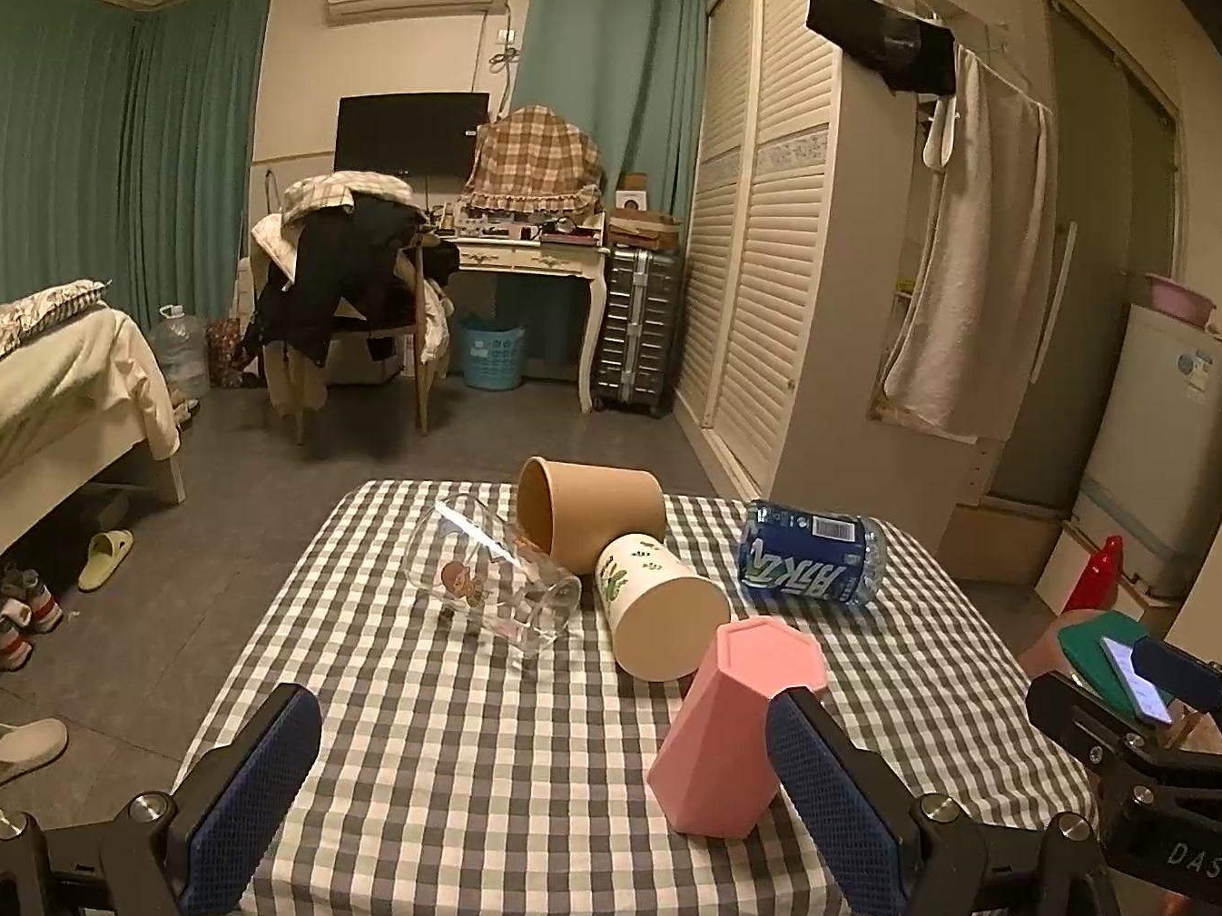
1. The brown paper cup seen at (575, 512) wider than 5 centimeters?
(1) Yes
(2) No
1
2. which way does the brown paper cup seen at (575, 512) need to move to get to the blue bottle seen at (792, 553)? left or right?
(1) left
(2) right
2
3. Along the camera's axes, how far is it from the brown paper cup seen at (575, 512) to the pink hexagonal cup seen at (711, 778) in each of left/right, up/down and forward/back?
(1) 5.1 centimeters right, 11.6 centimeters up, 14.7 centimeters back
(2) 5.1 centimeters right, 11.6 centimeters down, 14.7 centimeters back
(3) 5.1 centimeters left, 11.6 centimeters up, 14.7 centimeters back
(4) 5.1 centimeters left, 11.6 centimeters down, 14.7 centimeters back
2
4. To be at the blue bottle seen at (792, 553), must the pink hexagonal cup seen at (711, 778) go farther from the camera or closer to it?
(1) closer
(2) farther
2
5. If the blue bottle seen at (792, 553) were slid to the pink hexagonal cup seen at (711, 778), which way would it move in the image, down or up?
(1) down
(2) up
1
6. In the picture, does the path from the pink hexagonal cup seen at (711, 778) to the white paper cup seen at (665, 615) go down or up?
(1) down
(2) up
2
